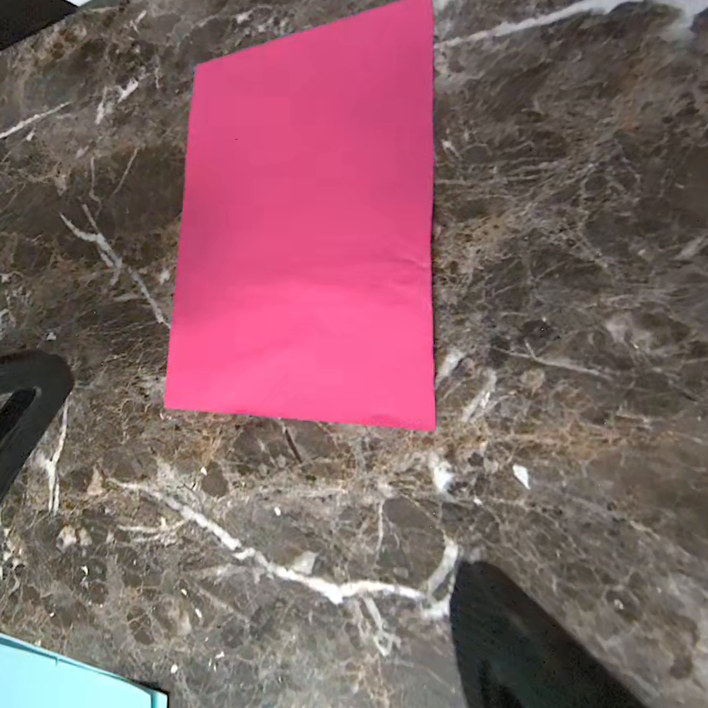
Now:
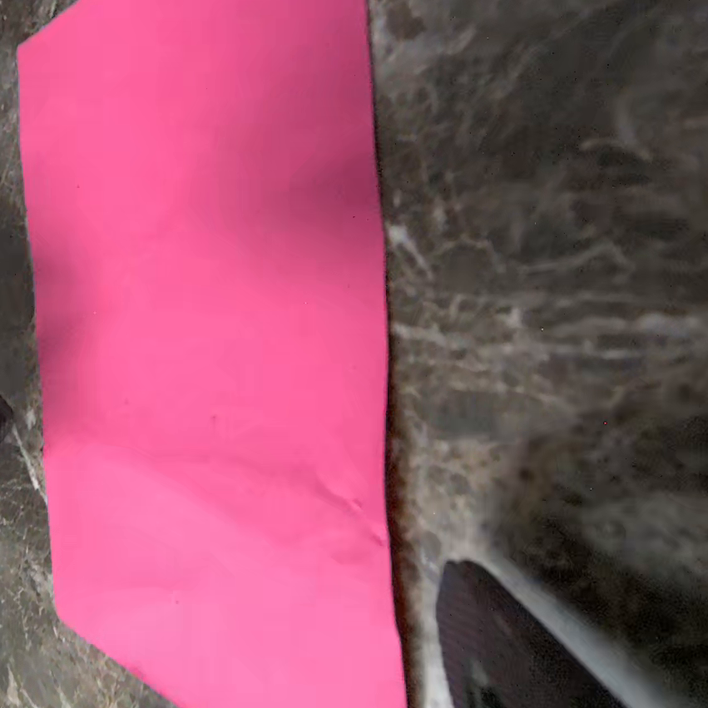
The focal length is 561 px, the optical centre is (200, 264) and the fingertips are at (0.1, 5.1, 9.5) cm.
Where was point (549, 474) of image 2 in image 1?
[505, 224]
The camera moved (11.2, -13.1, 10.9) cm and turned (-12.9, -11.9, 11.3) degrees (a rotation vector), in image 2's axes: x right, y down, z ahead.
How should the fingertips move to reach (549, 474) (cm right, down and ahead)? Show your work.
Match in image 1: (505, 224)
Lens distortion: small
Corrected for the turn = (505, 224) rotated by (12.9, 11.9, -11.3) degrees = (672, -11)
Shift in y = -11 - 474 = -485 px
Pixels from centre = -11 - 264 = -275 px
Depth = (focal length * move down - pixels from centre * move ahead) / shift = (561 * (-13.1) - (-275) * 10.9) / (-485) = (-7349.1 - (-2997.5)) / (-485) = -4351.6 / (-485) = 9.0 cm
Right of the camera ≈ 5.6 cm
Down from the camera ≈ 3.1 cm
Offset = (right, down, depth) - fingertips = (5.6, 3.1, 9.0) - (0.1, 5.1, 9.5) = (5.5, -2.0, -0.5) cm
Between the fingers? no
